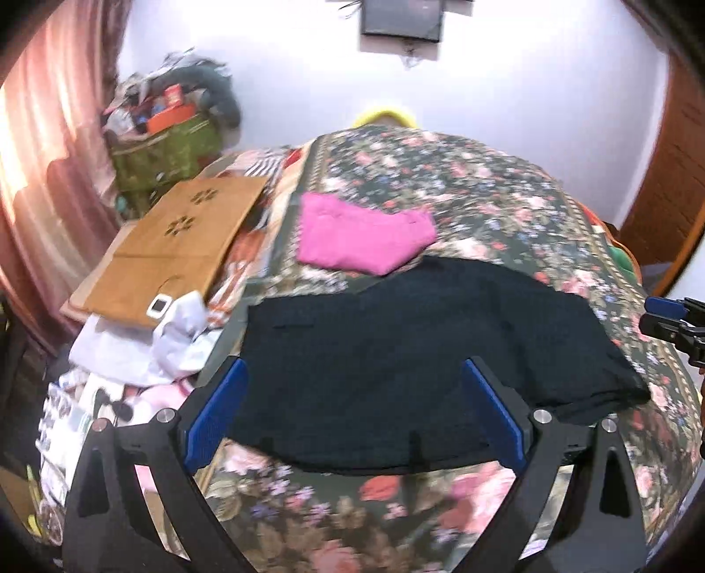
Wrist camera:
1. Depth to the point at 257,181, please.
67.3 cm
2. Compute the norm of the vector from the point at 210,331 to the point at 375,289.
29.6 cm
3. checking depth order, the point at 210,331 or the point at 375,289 nearer the camera?
the point at 375,289
4. Could you check which is nearer to the camera, the point at 447,422 or the point at 535,115?
the point at 447,422
